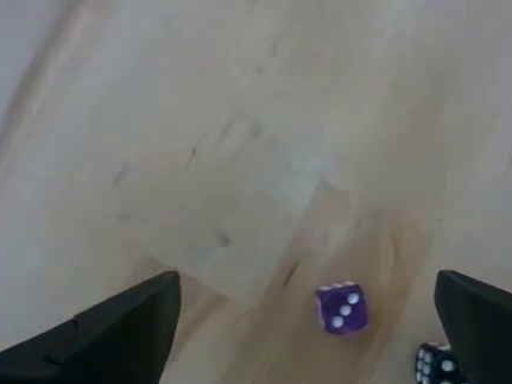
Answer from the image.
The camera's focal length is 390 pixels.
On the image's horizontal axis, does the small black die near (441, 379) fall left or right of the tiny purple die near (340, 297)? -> Right
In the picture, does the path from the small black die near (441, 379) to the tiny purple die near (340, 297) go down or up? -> Up
